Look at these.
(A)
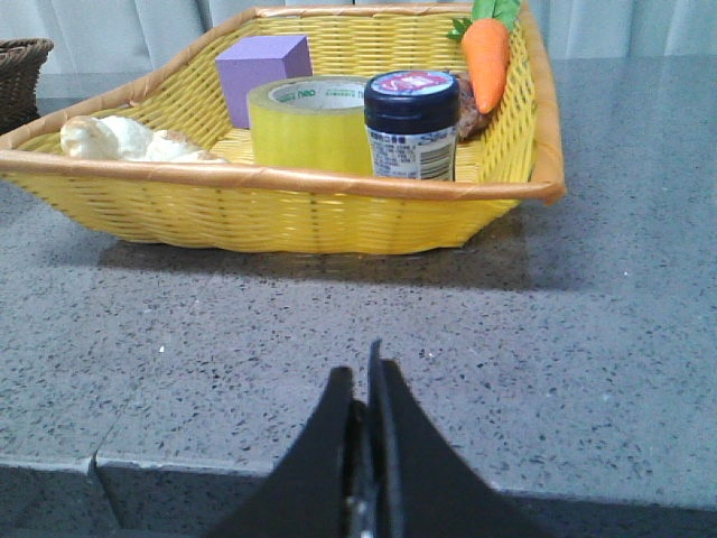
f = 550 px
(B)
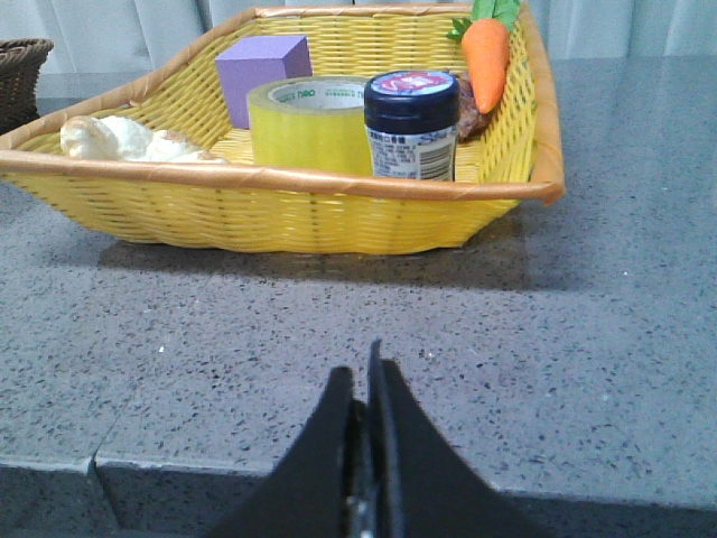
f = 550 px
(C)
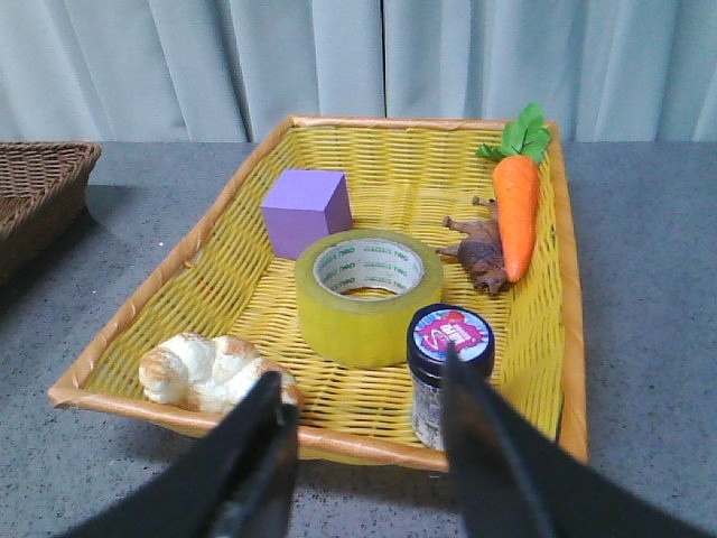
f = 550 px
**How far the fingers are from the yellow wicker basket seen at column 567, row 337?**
0.246 m.

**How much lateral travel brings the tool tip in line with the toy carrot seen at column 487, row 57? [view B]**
Right by 0.097 m.

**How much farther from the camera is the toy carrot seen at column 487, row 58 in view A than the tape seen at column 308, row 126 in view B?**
0.099 m.

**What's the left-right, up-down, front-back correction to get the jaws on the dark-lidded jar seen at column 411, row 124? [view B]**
Right by 0.023 m, up by 0.037 m, forward by 0.169 m.

